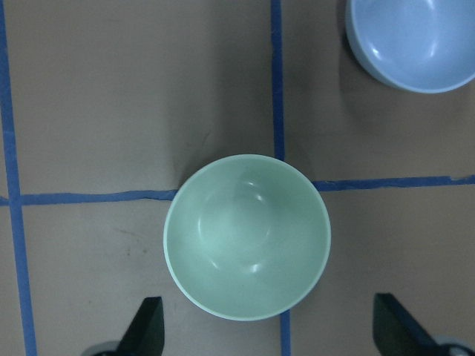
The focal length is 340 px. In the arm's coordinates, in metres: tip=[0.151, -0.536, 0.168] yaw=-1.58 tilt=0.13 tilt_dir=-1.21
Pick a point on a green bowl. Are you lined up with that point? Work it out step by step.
Green bowl: at (246, 233)
Where the gripper would land: (233, 229)
Offset right in the picture ~ 0.012 m
Offset up in the picture ~ -0.005 m
Picture right, in the arm's axes = (cos(yaw), sin(yaw)) = (cos(-1.58), sin(-1.58)) = (-0.009, -1.000)
Picture up, in the arm's axes = (-sin(yaw), cos(yaw)) = (1.000, -0.009)
Move = offset right * picture right + offset up * picture up = 0.012 * (-0.009, -1.000) + (-0.005) * (1.000, -0.009) = (-0.005, -0.012) m
Goal = tip + move = (0.151, -0.536) + (-0.005, -0.012) = (0.146, -0.548) m
Length of the move = sqrt((-0.005)**2 + (-0.012)**2) = 0.013 m
Lined up (within 0.02 m)? 0.013 < 0.02, so yes
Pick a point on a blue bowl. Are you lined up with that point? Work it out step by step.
Blue bowl: at (414, 44)
Where the gripper would land: (233, 229)
Offset right in the picture ~ 0.176 m
Offset up in the picture ~ 0.170 m
Picture right, in the arm's axes = (cos(yaw), sin(yaw)) = (cos(-1.58), sin(-1.58)) = (-0.009, -1.000)
Picture up, in the arm's axes = (-sin(yaw), cos(yaw)) = (1.000, -0.009)
Move = offset right * picture right + offset up * picture up = 0.176 * (-0.009, -1.000) + 0.170 * (1.000, -0.009) = (0.168, -0.178) m
Goal = tip + move = (0.151, -0.536) + (0.168, -0.178) = (0.319, -0.714) m
Length of the move = sqrt(0.168**2 + (-0.178)**2) = 0.245 m
Lined up (within 0.02 m)? 0.245 >= 0.02, so no
